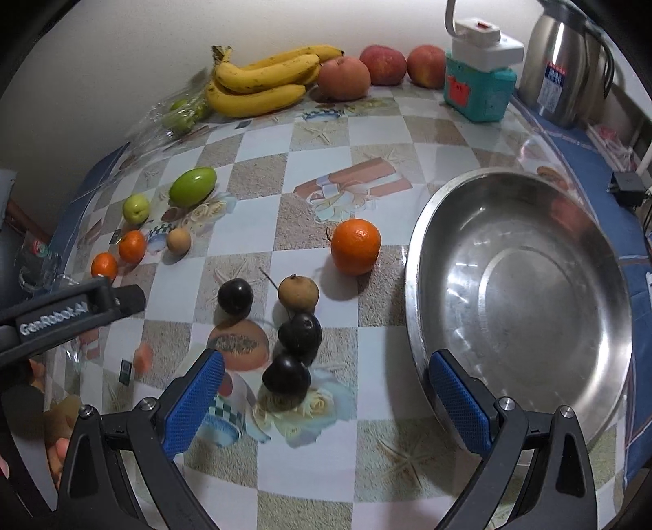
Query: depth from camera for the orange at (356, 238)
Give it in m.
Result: It's 0.149 metres away.
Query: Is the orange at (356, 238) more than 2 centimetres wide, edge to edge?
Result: Yes
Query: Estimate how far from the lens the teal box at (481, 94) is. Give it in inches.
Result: The camera is 7.5 inches from the teal box at (481, 94).
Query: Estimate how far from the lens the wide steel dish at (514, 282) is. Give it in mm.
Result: Close to 152 millimetres.
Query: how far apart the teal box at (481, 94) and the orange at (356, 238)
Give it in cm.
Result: I get 25.8 centimetres.
